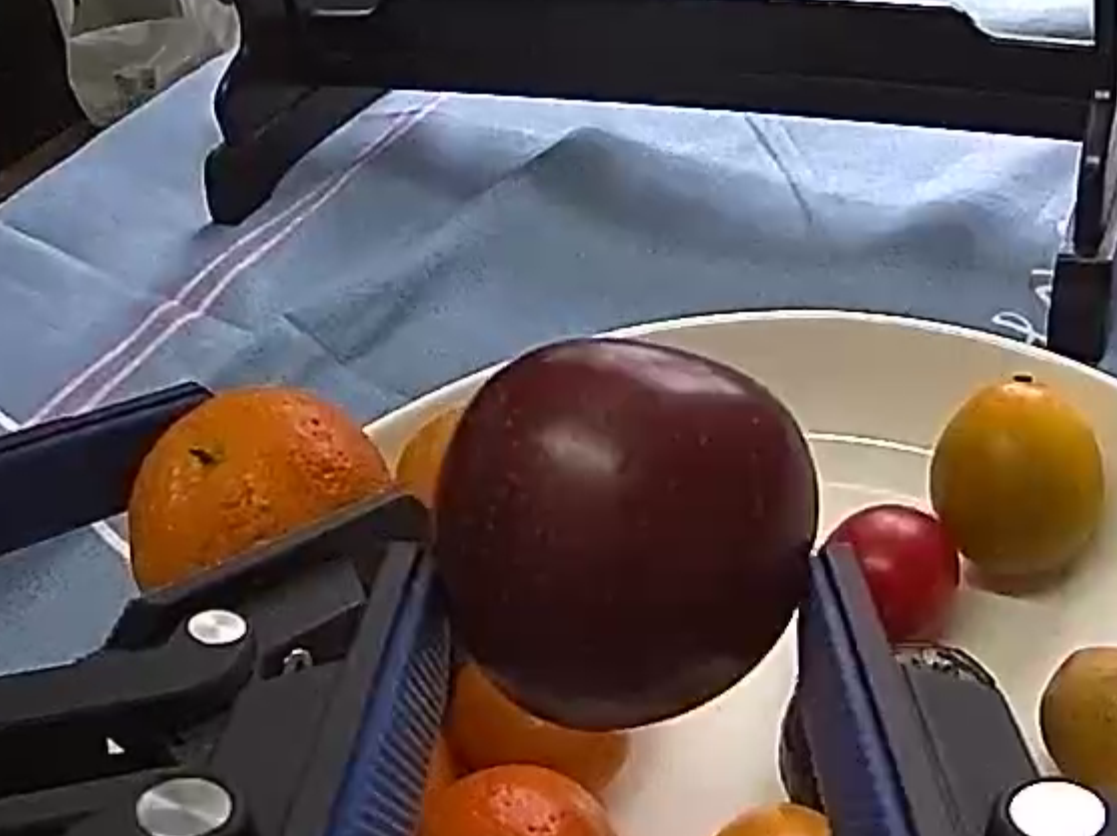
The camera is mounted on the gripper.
**is the plum seen at <627, 531> thinner than 6.9 cm across
Yes or no?**
yes

**Depth to the plum seen at <627, 531>, please. Roughly is fine. Reply in plain English.**
Roughly 11 cm from the viewpoint.

